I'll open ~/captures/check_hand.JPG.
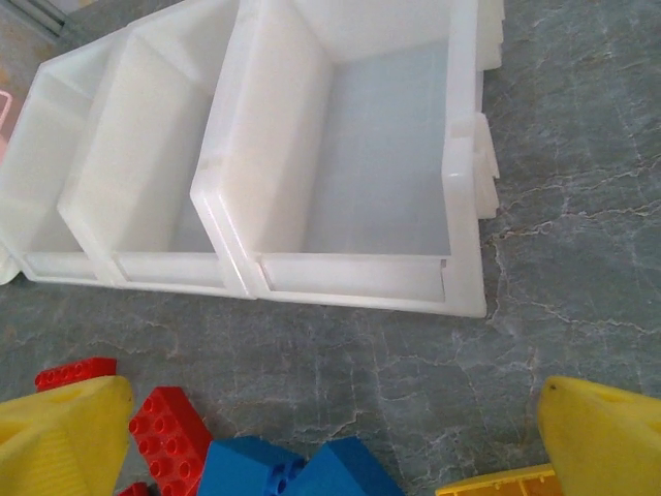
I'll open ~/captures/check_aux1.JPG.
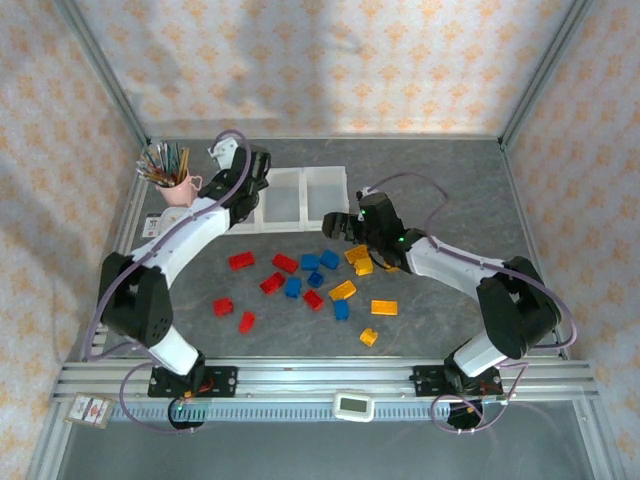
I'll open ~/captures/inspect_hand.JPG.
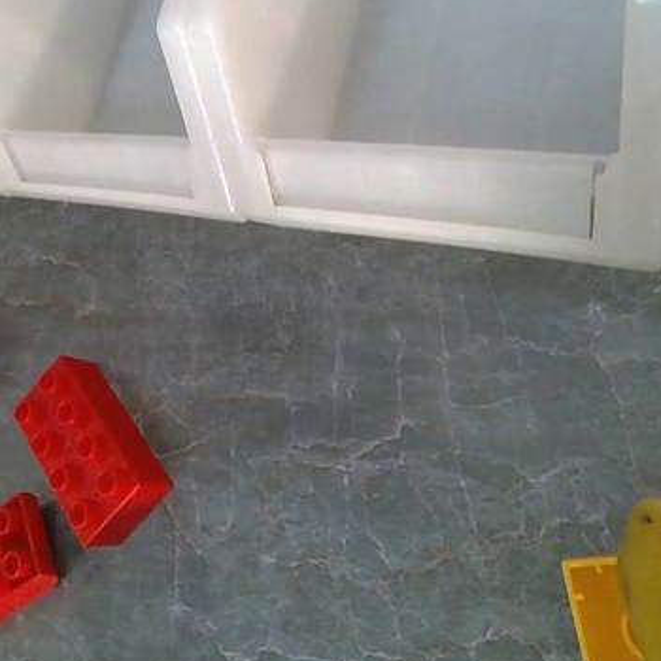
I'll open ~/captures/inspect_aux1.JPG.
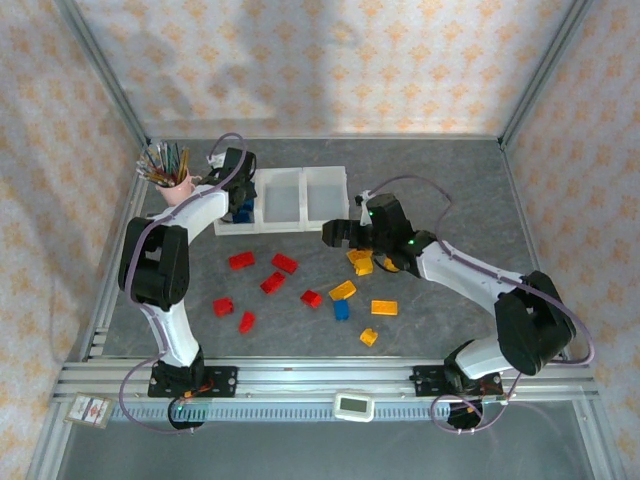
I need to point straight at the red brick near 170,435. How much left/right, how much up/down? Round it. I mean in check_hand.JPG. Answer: Correction is 0.10 m to the left and 0.13 m down.
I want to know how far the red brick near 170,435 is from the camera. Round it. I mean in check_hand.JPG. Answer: Close to 0.23 m.
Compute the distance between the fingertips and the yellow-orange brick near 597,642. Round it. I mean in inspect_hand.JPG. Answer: Around 0.12 m, I'd say.
